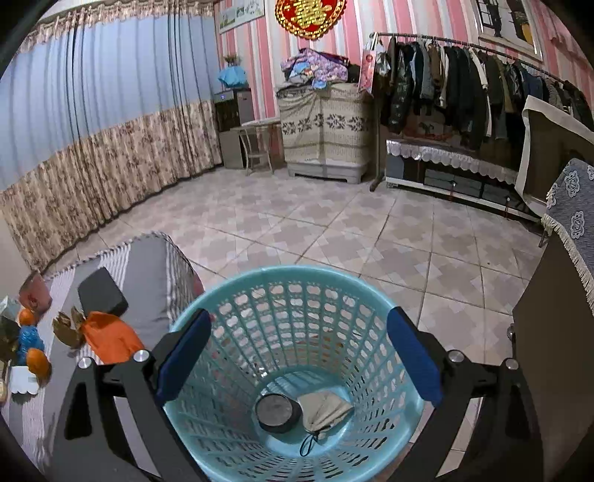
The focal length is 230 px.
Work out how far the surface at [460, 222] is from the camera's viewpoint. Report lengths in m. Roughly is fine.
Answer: 1.2
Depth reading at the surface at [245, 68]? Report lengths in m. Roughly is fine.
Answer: 2.1
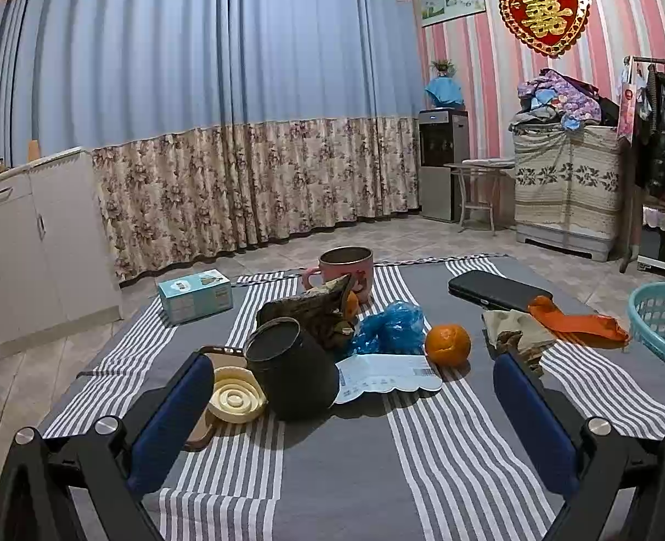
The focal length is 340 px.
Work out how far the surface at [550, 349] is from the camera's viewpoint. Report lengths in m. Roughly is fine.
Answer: 0.3
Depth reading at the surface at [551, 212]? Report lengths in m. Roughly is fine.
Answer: 1.9
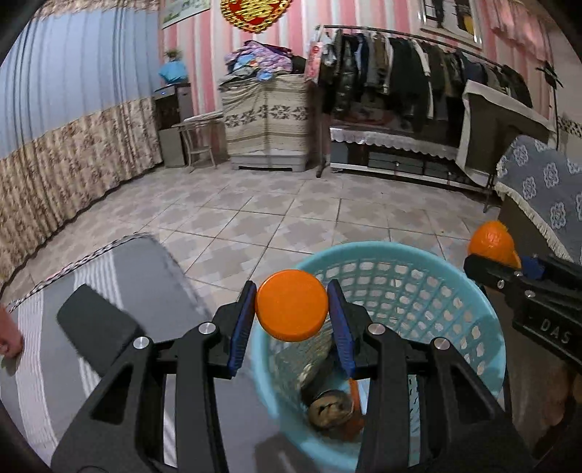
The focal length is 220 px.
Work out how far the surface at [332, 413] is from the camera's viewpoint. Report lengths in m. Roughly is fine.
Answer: 0.2
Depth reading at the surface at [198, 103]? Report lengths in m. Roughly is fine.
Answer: 2.2
